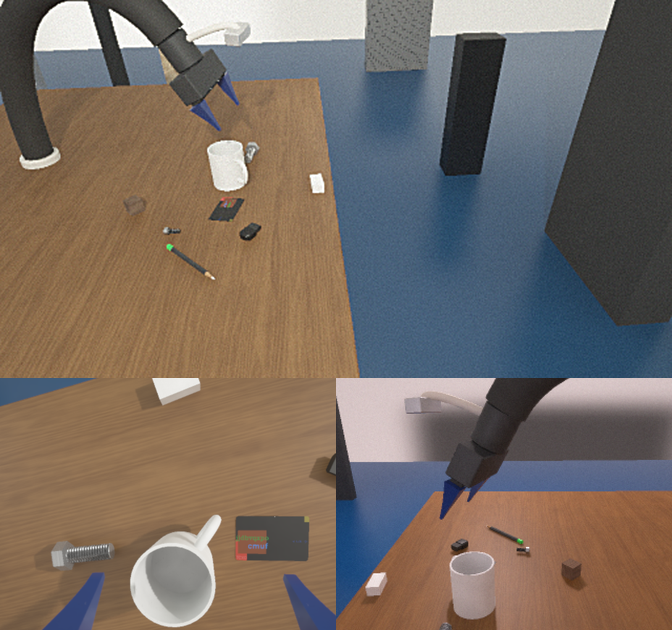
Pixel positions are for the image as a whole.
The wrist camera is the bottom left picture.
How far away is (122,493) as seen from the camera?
35.3 cm

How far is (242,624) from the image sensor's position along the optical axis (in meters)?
0.336

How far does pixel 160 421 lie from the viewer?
1.132 ft

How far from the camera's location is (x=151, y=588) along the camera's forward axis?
31.2 cm

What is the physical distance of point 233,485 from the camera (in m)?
0.335

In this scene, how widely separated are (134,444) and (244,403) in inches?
5.50

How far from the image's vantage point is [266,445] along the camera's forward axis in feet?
1.079

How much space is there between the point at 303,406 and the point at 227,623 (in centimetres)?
27.6

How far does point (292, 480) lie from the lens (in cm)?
32.5

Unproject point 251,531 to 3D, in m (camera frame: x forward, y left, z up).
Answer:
(0.332, -0.101, -0.033)

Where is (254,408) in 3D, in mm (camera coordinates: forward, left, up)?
(330, -102, 113)

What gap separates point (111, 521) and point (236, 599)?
0.600ft

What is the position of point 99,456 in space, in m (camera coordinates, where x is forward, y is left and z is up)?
(0.356, 0.085, 0.059)

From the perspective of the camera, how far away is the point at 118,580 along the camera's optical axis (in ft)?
1.167

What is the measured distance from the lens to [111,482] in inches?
13.96
